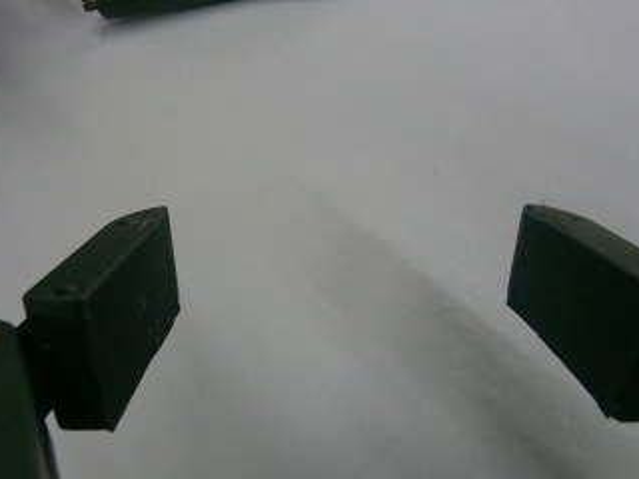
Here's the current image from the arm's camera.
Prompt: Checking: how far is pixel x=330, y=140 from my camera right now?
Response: 7.1 inches

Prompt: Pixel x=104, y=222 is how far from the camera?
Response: 7.6 inches

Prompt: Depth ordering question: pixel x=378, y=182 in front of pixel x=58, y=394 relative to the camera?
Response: no

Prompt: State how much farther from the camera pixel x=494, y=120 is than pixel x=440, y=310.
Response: 1.1 inches

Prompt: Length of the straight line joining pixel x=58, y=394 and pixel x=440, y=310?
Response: 4.1 inches

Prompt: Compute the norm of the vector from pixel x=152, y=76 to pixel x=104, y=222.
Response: 3.6 inches

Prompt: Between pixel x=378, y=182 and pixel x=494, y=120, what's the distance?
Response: 2.0 inches

